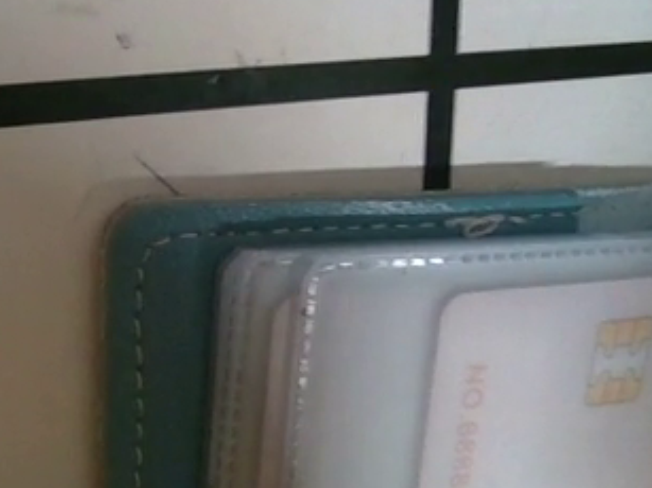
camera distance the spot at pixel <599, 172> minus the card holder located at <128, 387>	0.027 metres
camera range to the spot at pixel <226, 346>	0.086 metres
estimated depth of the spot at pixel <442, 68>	0.097 metres
